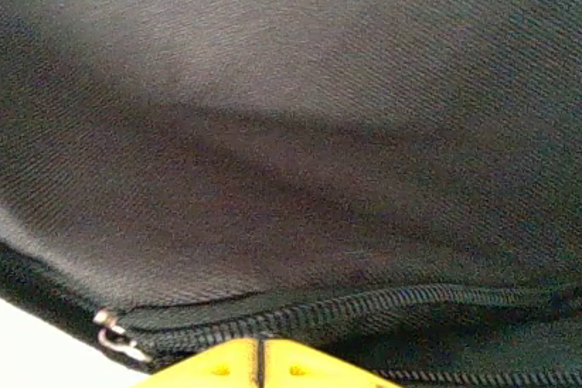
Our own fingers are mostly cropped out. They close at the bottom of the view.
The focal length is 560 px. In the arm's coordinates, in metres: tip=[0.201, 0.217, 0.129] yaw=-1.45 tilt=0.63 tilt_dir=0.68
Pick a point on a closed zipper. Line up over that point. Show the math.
Closed zipper: at (371, 303)
Where the gripper would land: (322, 321)
Gap right in the image ≈ 0.011 m
Gap up in the image ≈ 0.004 m
Image right, in the arm's axes = (cos(yaw), sin(yaw)) = (cos(-1.45), sin(-1.45)) = (0.121, -0.993)
Image up, in the arm's axes = (-sin(yaw), cos(yaw)) = (0.993, 0.121)
Move = gap right * image right + gap up * image up = 0.011 * (0.121, -0.993) + 0.004 * (0.993, 0.121) = (0.005, -0.010) m
New position = tip + move = (0.201, 0.217) + (0.005, -0.010) = (0.206, 0.207) m
Distance to move = sqrt(0.005^2 + (-0.010)^2) = 0.011 m
Lined up before moving (within 0.02 m)? 0.011 < 0.02, so yes
